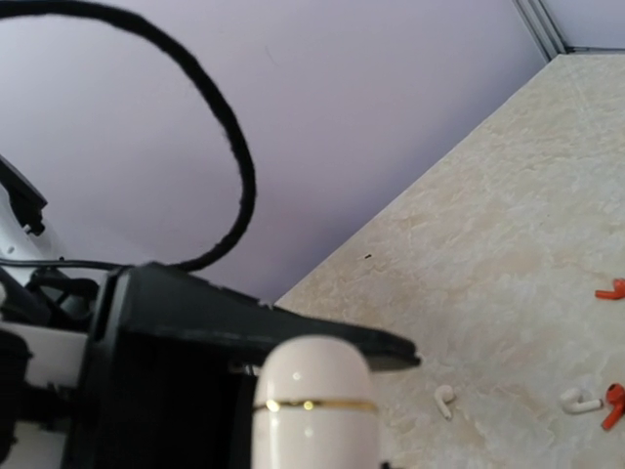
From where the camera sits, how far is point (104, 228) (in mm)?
739

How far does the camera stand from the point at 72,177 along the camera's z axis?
702 mm

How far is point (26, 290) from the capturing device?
200 mm

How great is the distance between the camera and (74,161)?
697 mm

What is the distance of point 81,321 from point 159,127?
0.52m

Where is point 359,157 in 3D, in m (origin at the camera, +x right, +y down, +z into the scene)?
(0.085, -0.126, 0.806)

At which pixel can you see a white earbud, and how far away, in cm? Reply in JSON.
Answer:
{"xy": [444, 399], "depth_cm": 41.6}

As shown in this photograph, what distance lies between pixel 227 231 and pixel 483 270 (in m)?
0.42

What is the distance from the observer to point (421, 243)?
63.4cm

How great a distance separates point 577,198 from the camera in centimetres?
49.2

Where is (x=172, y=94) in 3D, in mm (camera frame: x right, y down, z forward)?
(-199, -207, 704)

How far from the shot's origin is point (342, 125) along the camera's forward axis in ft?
2.57

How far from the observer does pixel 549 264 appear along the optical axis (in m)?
0.45

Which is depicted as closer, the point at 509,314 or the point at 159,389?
the point at 159,389

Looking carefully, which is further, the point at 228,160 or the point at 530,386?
the point at 228,160

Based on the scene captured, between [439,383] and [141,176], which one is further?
[141,176]

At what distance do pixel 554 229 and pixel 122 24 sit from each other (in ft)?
2.05

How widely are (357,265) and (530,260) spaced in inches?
10.74
